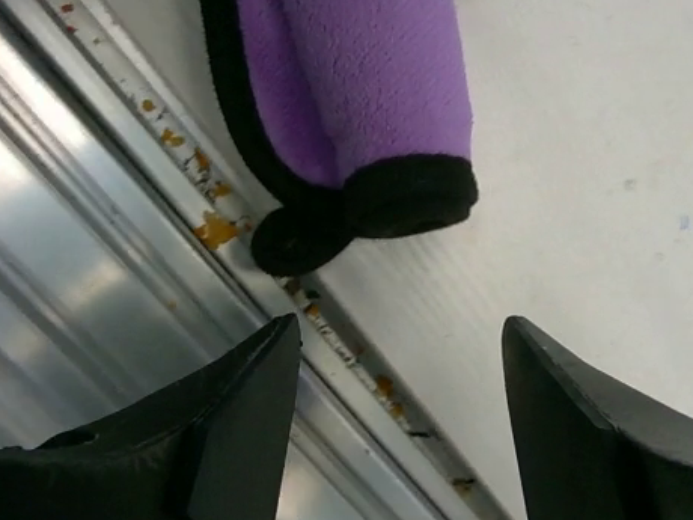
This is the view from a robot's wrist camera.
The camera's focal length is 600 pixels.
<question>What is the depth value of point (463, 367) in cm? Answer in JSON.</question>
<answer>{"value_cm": 21.0}</answer>
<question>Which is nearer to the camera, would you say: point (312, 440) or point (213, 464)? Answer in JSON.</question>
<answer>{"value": "point (213, 464)"}</answer>
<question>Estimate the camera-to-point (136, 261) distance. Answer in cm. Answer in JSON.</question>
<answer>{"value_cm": 18.2}</answer>
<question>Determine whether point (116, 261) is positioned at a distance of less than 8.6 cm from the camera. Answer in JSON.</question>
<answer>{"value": false}</answer>
